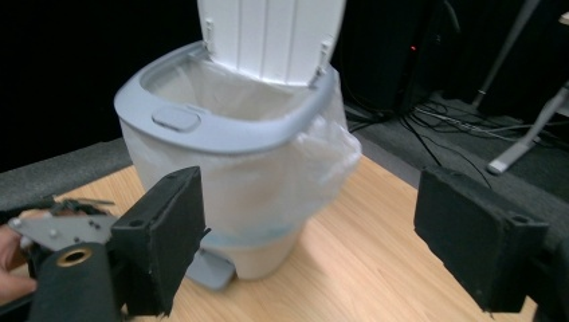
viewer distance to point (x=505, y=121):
1.9m
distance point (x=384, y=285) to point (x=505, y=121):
2.0m
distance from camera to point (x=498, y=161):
1.6m
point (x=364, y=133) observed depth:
1.8m
